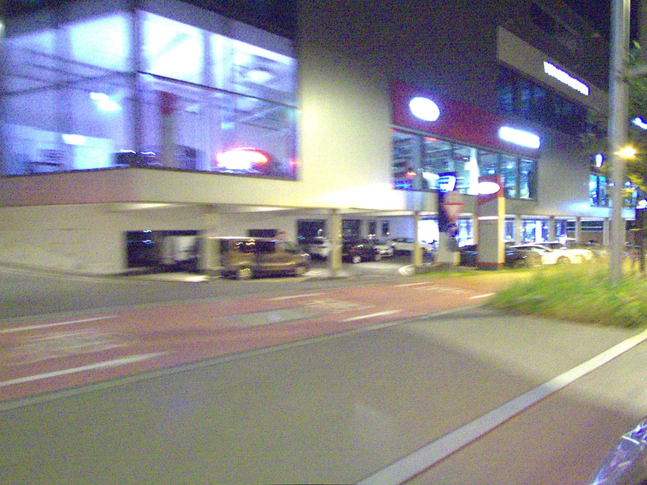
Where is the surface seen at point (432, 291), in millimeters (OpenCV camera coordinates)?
(2729, 1187, 10215)

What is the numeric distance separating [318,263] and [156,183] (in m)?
15.9

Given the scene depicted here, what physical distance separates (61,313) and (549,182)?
33.5m

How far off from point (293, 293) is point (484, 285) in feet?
19.8

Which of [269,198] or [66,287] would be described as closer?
[66,287]

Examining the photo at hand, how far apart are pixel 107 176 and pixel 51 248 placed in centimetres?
1004

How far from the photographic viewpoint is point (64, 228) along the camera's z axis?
19988mm

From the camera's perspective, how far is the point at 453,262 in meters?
20.2

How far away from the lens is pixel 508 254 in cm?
2039

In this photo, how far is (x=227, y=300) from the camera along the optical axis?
795 centimetres

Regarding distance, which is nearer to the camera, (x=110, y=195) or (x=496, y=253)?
(x=110, y=195)

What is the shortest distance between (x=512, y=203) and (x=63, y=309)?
2731cm

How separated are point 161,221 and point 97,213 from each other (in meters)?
3.46

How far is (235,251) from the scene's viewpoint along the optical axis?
1795 cm

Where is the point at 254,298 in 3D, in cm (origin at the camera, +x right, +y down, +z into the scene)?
(-143, 111, 831)

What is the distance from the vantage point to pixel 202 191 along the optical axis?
44.3ft

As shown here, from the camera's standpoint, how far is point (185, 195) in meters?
13.1

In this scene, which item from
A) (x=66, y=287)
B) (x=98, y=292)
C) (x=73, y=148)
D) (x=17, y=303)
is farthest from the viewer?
(x=73, y=148)

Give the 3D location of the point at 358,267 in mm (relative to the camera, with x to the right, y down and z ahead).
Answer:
(2164, 1526, 25479)

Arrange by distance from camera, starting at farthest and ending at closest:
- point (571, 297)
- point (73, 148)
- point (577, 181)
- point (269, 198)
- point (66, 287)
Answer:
point (577, 181) → point (73, 148) → point (269, 198) → point (66, 287) → point (571, 297)

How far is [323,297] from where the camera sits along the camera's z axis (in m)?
8.63

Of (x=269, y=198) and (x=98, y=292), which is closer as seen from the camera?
(x=98, y=292)

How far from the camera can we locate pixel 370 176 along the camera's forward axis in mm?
18768
